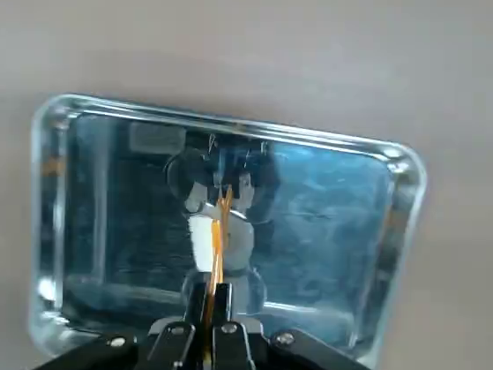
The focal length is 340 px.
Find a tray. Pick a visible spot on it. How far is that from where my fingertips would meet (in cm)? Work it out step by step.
Where the fingertips would meet: at (214, 297), depth ≈ 15.6 cm
Tray: at (129, 176), depth ≈ 25.5 cm
Ahead = object depth - fingertip depth = 25.5 - 15.6 = 9.9 cm
Right of the fingertips ≈ -6.9 cm
Down from the fingertips ≈ -5.6 cm
Distance = sqrt(ahead^2 + right^2 + down^2) = sqrt(9.9^2 + (-6.9)^2 + (-5.6)^2) = 13.3 cm
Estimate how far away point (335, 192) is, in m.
0.25
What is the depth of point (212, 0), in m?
0.23
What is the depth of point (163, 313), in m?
0.28
